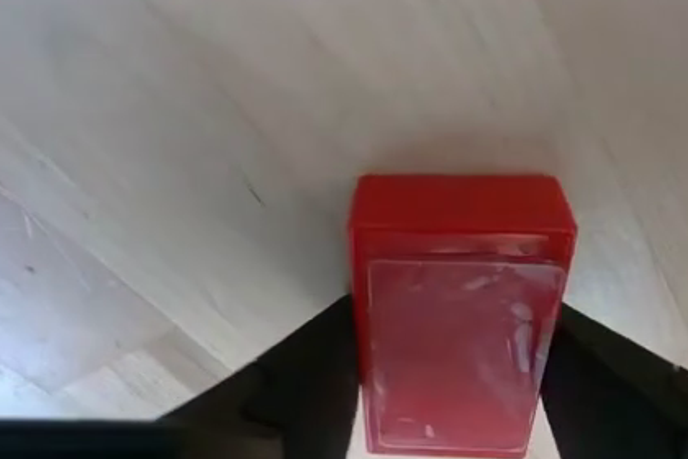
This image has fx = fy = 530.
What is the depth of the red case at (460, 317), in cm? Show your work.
Physical size ~ 3.4 cm
Edge pixels: (354, 317), (559, 317)
Size in pixels = 559 - 354 = 205 px
Depth = focal length * physical size / size in pixels = 530 * 3.4 / 205 = 8.8 cm
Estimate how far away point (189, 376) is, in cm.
12.8
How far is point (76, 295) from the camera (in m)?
0.116
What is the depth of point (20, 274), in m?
0.113
